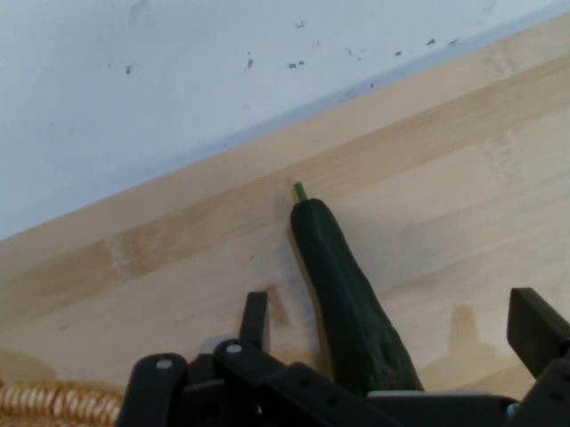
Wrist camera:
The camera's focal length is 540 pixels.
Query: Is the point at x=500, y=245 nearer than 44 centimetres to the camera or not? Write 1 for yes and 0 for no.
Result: 1
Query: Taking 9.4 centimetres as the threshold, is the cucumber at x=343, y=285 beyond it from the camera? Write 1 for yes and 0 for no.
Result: 1
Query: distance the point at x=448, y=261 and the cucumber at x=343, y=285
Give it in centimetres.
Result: Estimated: 5.4 centimetres.
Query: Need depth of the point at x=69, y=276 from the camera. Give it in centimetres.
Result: Roughly 25.7 centimetres.
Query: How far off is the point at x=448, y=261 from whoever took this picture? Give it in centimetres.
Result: Maybe 24.1 centimetres.
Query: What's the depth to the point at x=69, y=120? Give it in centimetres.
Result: It's roughly 30.1 centimetres from the lens.
